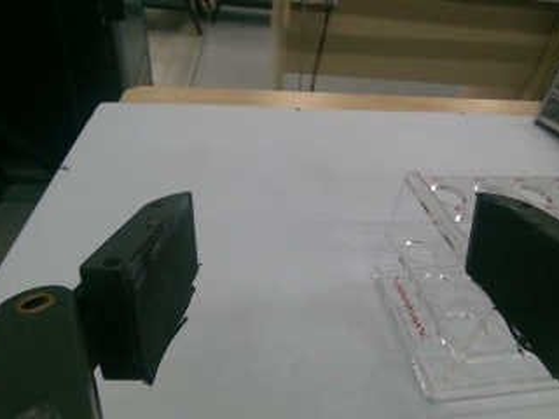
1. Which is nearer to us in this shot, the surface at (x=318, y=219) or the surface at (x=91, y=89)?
the surface at (x=318, y=219)
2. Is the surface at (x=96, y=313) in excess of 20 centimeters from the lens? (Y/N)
N
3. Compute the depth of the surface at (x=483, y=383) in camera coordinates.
17.4 centimeters
